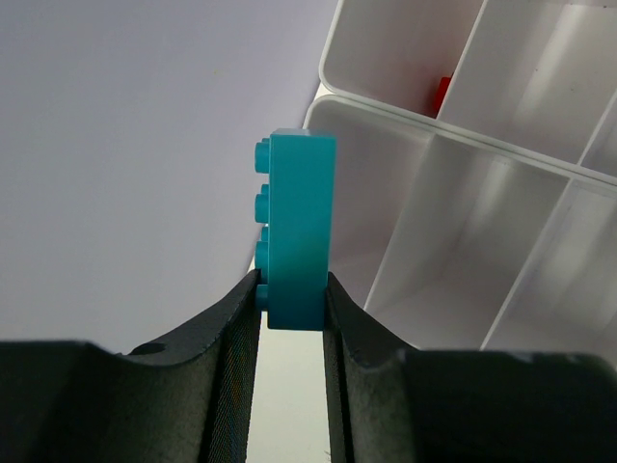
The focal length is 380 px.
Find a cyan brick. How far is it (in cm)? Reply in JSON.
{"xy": [301, 227], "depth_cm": 11.4}
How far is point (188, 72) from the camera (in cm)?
23.5
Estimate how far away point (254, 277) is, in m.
0.133
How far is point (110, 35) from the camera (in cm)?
19.3
